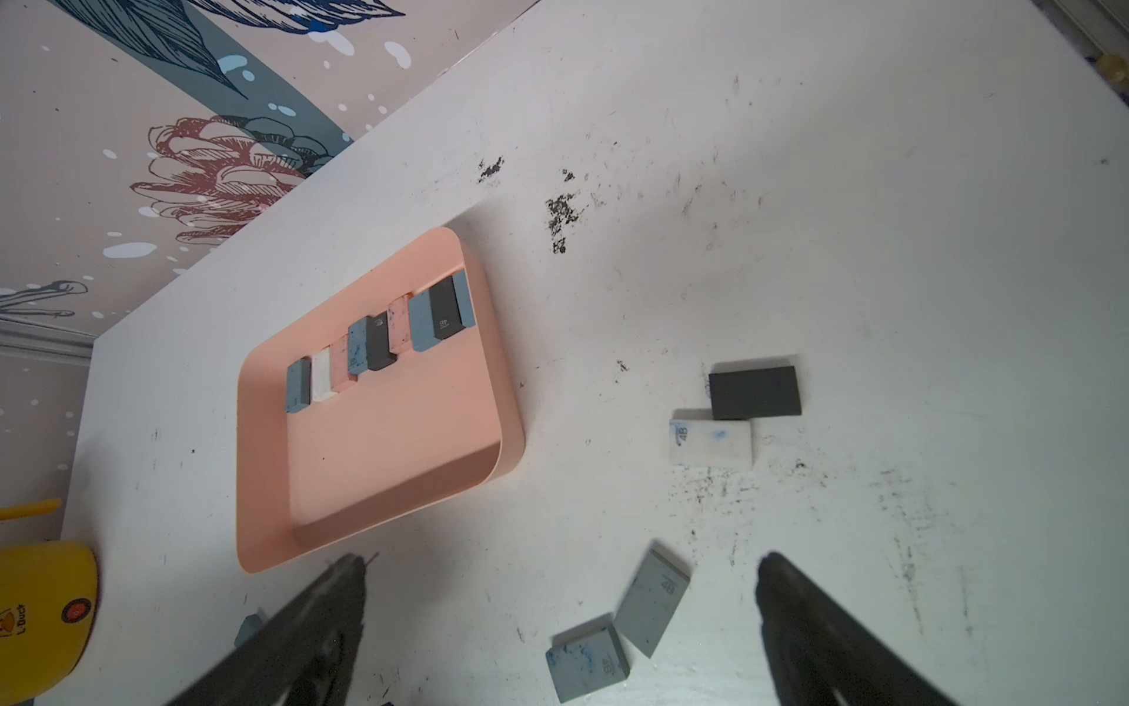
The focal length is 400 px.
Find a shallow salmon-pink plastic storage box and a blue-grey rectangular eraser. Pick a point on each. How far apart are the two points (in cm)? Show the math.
Shallow salmon-pink plastic storage box: pixel (417, 435), depth ~ 32.3 cm
Blue-grey rectangular eraser: pixel (300, 369), depth ~ 39.2 cm
Difference in the image plane ~ 14.9 cm
Depth difference = 39.2 - 32.3 = 6.9 cm
Straight-line distance = sqrt(difference in the image plane**2 + depth difference**2) = sqrt(14.9**2 + 6.9**2) = 16.4 cm
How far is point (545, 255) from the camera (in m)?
0.31
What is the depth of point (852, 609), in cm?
19.2
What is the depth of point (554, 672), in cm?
23.5
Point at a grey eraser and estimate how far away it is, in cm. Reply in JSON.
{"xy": [590, 660], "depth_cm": 22.7}
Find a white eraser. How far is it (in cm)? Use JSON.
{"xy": [707, 442], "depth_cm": 22.5}
